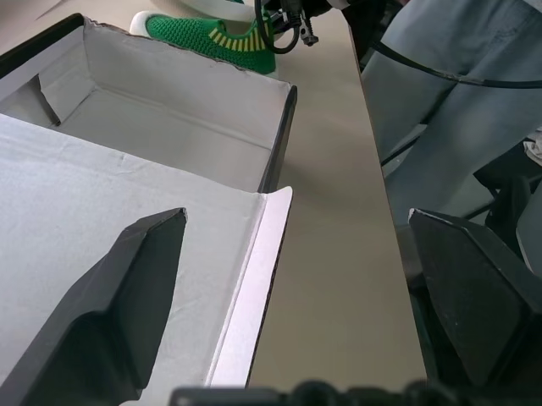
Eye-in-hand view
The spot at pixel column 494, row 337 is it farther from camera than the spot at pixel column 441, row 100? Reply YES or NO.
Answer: NO
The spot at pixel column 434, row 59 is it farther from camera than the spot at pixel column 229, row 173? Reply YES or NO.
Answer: YES
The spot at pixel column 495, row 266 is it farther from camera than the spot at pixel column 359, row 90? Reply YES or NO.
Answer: NO
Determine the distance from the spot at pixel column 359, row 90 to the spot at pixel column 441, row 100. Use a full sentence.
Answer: The real-world distance between the spot at pixel column 359, row 90 and the spot at pixel column 441, row 100 is approximately 348 mm.
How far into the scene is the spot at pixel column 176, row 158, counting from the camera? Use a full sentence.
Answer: From where the picture was taken, the spot at pixel column 176, row 158 is about 266 mm away.
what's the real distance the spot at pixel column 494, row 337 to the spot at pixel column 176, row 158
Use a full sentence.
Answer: The vector from the spot at pixel column 494, row 337 to the spot at pixel column 176, row 158 has a length of 242 mm.
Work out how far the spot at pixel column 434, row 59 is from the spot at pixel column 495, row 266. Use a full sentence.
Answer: The distance from the spot at pixel column 434, row 59 to the spot at pixel column 495, row 266 is 631 mm.
